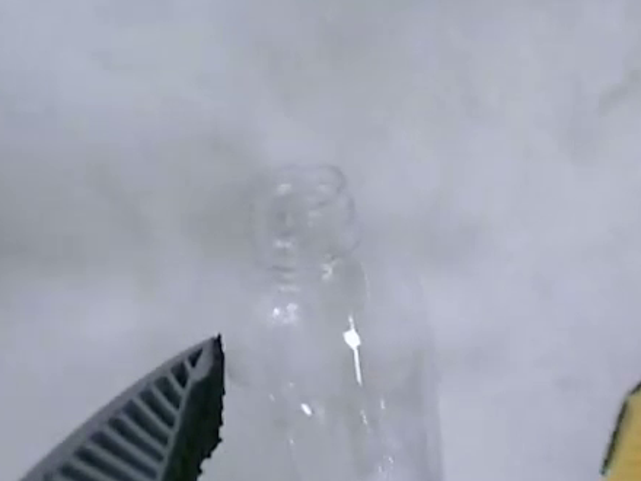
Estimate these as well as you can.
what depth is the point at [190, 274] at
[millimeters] The depth is 147 mm.
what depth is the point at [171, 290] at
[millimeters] The depth is 149 mm.
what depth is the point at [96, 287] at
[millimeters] The depth is 146 mm.
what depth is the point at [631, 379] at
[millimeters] The depth is 181 mm.
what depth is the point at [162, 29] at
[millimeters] The depth is 120 mm.
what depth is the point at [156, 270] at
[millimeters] The depth is 145 mm.
